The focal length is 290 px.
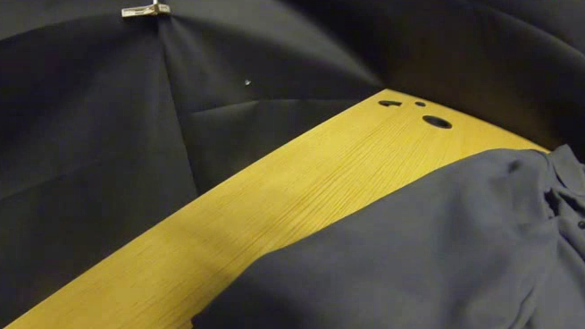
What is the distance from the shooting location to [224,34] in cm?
54.2

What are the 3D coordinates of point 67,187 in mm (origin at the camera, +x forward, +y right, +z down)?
(430, -432, 27)

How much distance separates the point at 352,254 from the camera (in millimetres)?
184

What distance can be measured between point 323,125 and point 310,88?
0.25 meters

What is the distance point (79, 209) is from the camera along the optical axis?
1.484 ft

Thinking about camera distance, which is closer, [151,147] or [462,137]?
[462,137]

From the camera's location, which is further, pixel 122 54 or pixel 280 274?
pixel 122 54

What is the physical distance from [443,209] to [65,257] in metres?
0.67

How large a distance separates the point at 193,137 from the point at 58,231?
0.37m

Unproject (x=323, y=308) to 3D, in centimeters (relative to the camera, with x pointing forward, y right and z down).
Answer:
(14.5, 2.0, 9.3)

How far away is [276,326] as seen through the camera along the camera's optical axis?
0.13 meters

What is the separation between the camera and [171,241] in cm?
19.4

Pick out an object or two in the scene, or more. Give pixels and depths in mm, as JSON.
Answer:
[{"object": "garment", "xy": [473, 264], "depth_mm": 173}]

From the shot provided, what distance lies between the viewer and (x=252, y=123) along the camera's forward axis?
620 millimetres

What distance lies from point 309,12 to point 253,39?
0.14 metres

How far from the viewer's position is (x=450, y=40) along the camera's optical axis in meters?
0.43

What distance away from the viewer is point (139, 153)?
51.7 centimetres

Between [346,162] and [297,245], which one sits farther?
[346,162]
